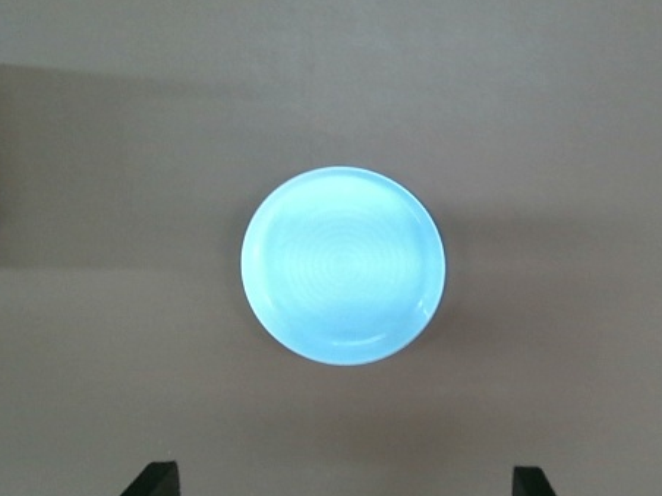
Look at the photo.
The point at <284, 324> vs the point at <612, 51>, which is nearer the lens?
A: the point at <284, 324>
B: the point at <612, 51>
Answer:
B: the point at <612, 51>
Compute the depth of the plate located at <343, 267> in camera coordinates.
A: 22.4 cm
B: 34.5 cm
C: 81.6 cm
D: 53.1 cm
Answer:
D: 53.1 cm
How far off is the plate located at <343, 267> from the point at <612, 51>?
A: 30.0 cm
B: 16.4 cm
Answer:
A: 30.0 cm
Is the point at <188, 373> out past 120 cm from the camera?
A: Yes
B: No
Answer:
B: No
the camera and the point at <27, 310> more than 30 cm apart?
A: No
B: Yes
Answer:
B: Yes
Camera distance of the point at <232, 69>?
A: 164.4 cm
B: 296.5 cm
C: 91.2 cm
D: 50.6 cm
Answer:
D: 50.6 cm
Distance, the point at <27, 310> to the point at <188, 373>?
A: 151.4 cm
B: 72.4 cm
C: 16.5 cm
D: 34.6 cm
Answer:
C: 16.5 cm
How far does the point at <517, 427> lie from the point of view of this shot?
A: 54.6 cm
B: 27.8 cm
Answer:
A: 54.6 cm
